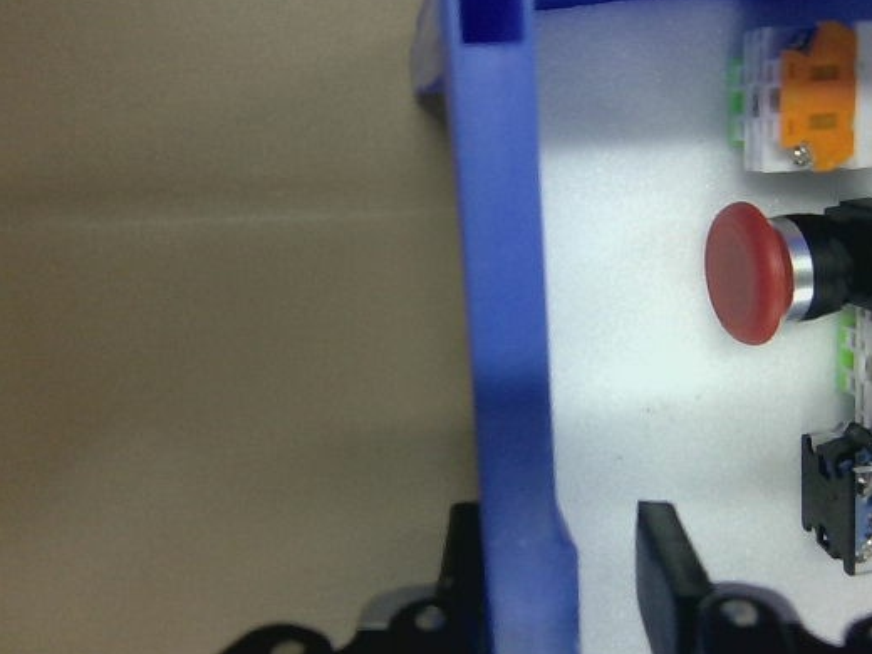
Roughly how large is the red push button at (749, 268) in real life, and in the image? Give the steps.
True span ≈ 3.8 cm
Edge pixels: (749, 203), (749, 344)
Span in pixels = 344 - 203 = 141 px
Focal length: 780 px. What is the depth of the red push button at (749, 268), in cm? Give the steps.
Depth = focal length * true span / span in pixels = 780 * 3.8 / 141 = 21.0 cm
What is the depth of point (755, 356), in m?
0.237
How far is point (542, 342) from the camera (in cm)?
11.4
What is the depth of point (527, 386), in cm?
11.5
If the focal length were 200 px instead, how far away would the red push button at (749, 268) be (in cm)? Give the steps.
Depth = focal length * true span / span in pixels = 200 * 3.8 / 141 = 5.4 cm
